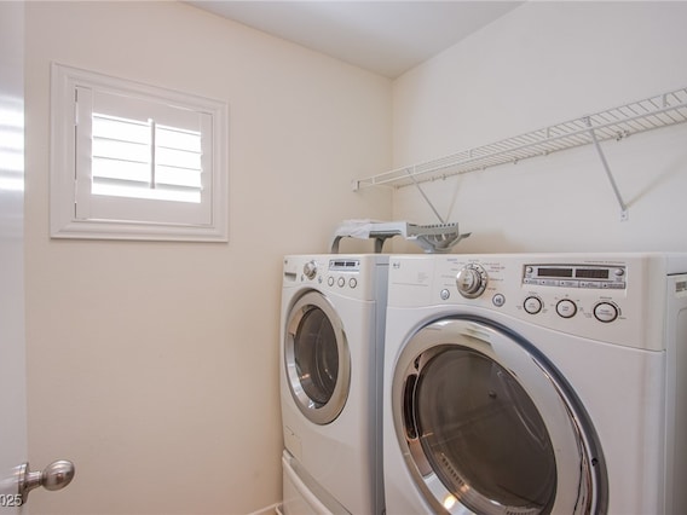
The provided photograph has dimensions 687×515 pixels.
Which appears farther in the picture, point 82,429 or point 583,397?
point 82,429

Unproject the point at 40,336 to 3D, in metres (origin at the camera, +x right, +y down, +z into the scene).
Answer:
(-1.15, 0.30, 1.32)

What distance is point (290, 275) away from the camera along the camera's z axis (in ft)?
5.55

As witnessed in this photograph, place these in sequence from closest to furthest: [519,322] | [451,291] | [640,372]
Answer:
[640,372]
[519,322]
[451,291]

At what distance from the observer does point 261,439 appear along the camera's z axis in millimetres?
1776

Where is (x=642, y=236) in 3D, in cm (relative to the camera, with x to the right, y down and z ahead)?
(105, -7, 123)

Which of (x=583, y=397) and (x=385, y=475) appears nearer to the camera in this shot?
(x=583, y=397)

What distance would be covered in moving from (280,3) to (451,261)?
4.77 feet

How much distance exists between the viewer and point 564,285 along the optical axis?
0.75 metres

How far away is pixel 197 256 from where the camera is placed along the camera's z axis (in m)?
1.62

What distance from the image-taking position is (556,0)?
4.82 feet

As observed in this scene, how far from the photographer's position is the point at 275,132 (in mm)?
1844

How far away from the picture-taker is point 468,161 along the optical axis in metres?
1.64

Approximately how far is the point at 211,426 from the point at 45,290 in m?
0.90

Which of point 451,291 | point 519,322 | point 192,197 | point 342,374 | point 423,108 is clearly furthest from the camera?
point 423,108

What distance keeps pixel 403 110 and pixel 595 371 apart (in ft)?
6.28

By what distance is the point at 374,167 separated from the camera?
222 centimetres

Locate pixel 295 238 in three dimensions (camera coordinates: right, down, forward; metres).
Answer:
(-0.26, -0.10, 1.90)

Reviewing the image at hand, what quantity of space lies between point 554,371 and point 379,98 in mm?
1970

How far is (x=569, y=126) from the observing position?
140 centimetres

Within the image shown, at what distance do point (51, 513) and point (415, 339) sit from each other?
5.07 ft

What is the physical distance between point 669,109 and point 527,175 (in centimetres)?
64

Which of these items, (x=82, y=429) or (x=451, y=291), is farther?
(x=82, y=429)
